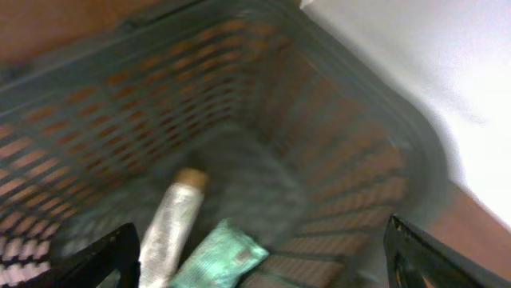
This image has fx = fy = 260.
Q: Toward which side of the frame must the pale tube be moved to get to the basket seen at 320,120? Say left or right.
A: right
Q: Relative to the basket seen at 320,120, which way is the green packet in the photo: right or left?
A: left
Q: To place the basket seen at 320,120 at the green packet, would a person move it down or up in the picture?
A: down
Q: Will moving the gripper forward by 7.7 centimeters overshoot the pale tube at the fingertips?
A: nope
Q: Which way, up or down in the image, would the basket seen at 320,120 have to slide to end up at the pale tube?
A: down
